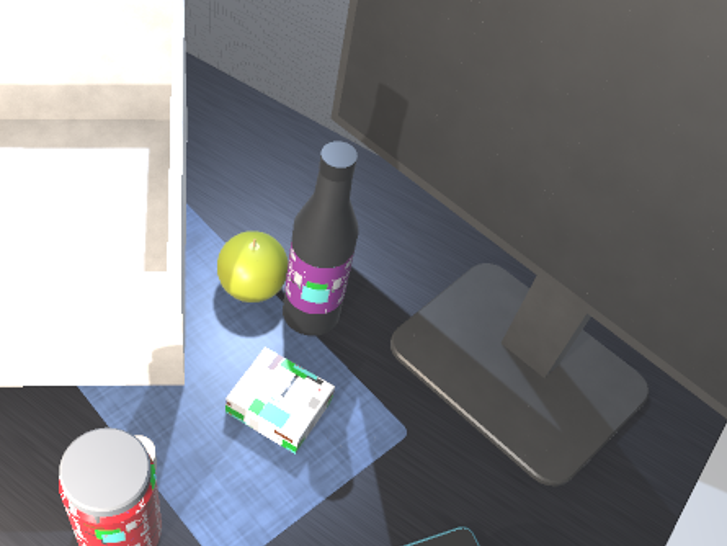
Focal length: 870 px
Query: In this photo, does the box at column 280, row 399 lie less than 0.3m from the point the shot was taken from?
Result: No.
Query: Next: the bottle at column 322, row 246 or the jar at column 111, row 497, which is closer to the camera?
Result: Pretty sure it's the jar.
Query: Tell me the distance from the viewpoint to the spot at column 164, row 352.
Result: 0.782m or so.
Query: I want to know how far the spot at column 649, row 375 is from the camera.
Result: Its depth is about 0.925m.
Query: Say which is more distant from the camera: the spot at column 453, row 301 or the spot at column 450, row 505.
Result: The spot at column 453, row 301, by depth.
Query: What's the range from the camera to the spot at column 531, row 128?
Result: Looks like 0.718m.
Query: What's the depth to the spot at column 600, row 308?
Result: The spot at column 600, row 308 sits about 0.772m away.
